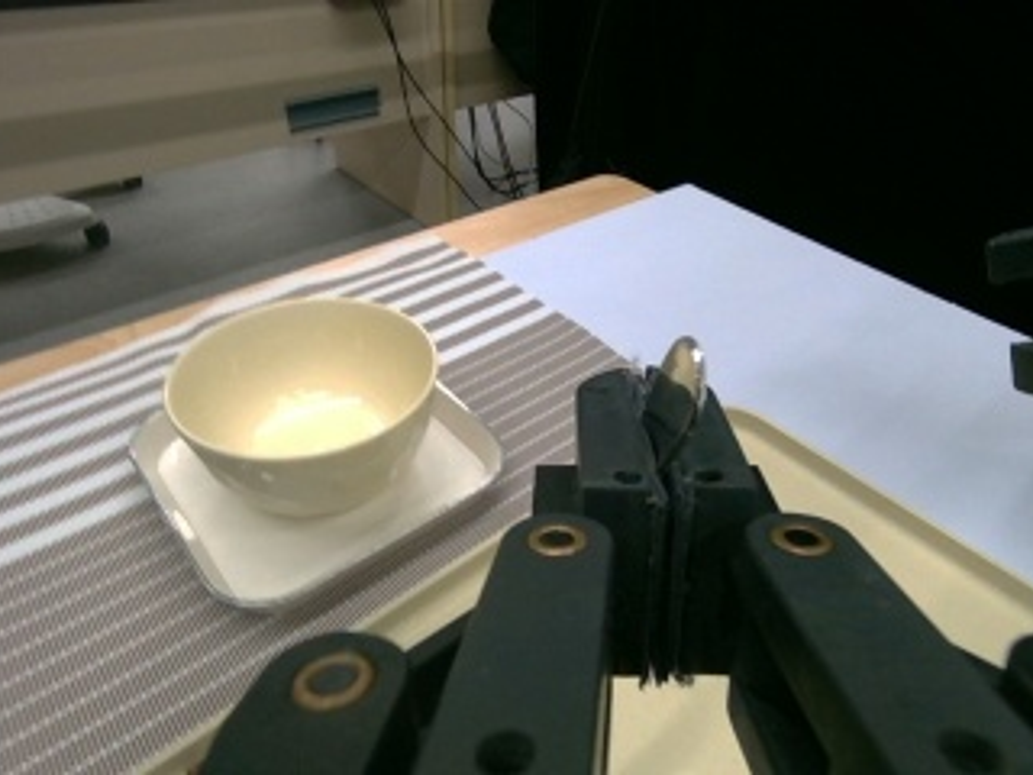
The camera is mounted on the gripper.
> Is the width of the bowl at (301, 385) greater than 6.7 inches?
(A) No (B) Yes
A
> In the image, to move the bowl at (301, 385) to the small square white plate at (263, 557), is the direction down or up?
(A) down (B) up
A
